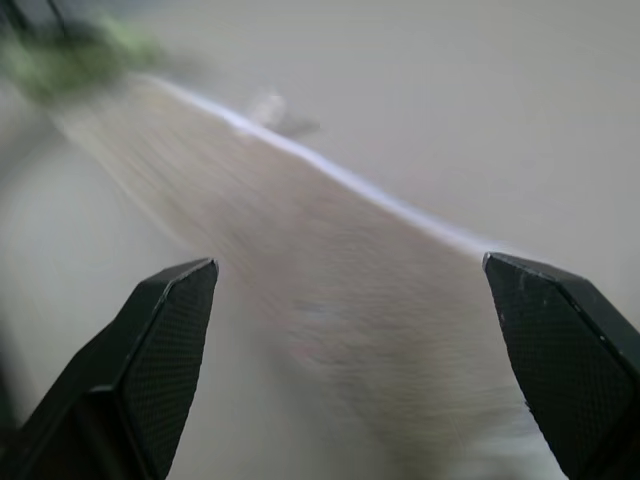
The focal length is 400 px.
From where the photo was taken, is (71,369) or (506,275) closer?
(71,369)

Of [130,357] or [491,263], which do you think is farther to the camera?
[491,263]

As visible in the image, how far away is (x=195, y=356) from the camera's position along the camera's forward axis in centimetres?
8.6

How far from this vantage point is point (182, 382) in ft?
0.255

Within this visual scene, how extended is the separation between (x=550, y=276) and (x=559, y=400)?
0.023 meters

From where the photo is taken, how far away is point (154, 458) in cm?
6.5

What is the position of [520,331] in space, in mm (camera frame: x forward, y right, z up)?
(85, 45, -20)

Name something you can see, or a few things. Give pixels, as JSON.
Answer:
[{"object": "towel", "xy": [330, 301]}]

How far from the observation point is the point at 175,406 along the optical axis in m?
0.074

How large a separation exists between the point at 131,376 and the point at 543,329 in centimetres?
7.4

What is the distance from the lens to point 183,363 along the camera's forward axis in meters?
0.078

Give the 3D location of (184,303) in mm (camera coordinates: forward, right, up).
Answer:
(80, -26, -13)

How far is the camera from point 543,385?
0.250 ft

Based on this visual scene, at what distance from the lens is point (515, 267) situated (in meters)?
0.087

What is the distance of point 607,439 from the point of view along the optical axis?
0.061 meters

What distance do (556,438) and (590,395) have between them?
0.014 metres

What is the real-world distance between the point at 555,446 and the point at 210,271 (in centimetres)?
8.2
